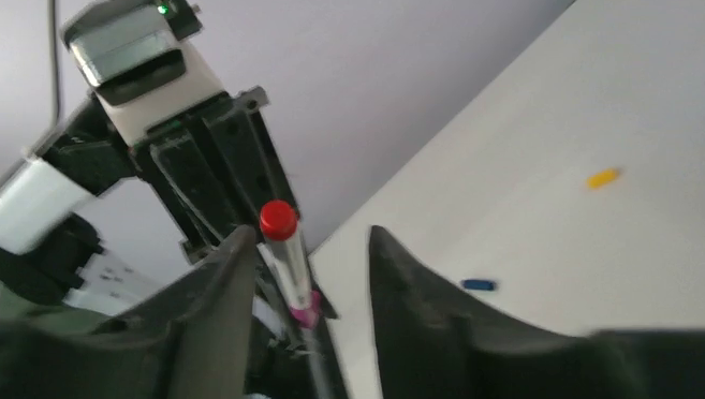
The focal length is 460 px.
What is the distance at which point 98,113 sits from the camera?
0.32 metres

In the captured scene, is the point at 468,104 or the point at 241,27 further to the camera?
the point at 468,104

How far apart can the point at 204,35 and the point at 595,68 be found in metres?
0.58

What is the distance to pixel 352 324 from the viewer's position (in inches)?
3.00

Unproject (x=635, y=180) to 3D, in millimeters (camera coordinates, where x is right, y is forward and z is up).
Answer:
(299, 509, 20)

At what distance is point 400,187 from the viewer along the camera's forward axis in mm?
808

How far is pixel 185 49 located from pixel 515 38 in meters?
0.76

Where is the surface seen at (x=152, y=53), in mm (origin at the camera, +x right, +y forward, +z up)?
(-93, 206, 68)

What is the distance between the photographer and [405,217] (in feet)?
2.46

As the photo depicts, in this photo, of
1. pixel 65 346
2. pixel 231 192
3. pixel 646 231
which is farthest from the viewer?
pixel 646 231

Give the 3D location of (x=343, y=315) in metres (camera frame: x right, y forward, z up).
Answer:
(-0.002, 0.081, -0.020)

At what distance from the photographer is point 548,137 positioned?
0.63m

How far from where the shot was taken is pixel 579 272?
0.49 m

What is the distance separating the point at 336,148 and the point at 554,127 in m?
0.37

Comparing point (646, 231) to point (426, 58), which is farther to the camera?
point (426, 58)

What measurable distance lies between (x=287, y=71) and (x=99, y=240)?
0.41 meters

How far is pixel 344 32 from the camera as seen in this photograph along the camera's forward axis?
0.76m

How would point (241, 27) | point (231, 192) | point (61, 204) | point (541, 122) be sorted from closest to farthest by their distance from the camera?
1. point (231, 192)
2. point (61, 204)
3. point (541, 122)
4. point (241, 27)

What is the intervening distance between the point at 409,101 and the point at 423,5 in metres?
0.16

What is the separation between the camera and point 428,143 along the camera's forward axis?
2.730 feet

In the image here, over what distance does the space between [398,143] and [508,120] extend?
0.735ft

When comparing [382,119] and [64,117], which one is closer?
[64,117]

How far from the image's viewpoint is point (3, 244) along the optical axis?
439 millimetres
